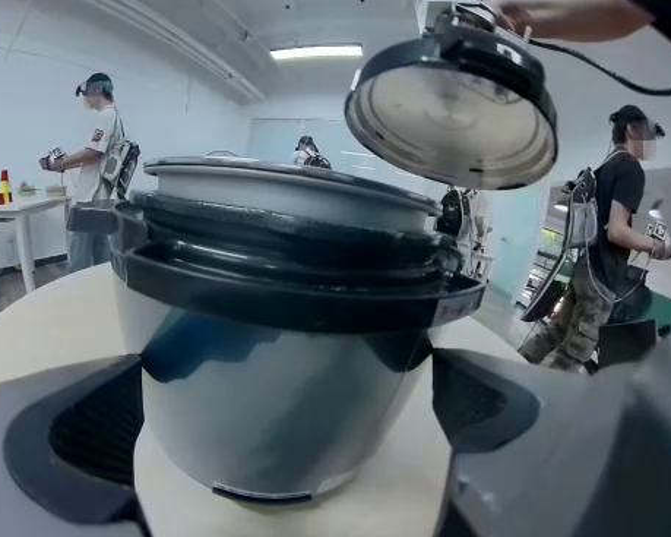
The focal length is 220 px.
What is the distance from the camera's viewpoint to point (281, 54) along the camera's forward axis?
2160mm

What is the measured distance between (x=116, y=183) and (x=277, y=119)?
3.448 metres

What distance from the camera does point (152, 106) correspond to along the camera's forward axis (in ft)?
6.096

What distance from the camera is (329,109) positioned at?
3383 millimetres

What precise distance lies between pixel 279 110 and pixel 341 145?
1431mm

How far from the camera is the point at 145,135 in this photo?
1.941m

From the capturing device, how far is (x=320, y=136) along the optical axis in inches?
139.74

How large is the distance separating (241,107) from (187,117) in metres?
1.397

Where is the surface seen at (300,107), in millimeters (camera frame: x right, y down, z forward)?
(-571, -2989, 3442)

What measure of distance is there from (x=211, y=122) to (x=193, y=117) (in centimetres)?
39.1

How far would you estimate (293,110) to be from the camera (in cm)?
347.3

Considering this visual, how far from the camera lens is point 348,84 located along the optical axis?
3183mm

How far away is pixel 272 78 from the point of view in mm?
3295

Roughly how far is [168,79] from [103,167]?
2333mm

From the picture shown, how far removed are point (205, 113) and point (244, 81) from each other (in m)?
0.863

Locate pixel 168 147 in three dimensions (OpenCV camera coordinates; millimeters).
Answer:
(-2380, -1767, 2354)

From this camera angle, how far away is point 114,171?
0.954m

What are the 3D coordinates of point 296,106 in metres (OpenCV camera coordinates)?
(-0.656, -3.037, 3.443)
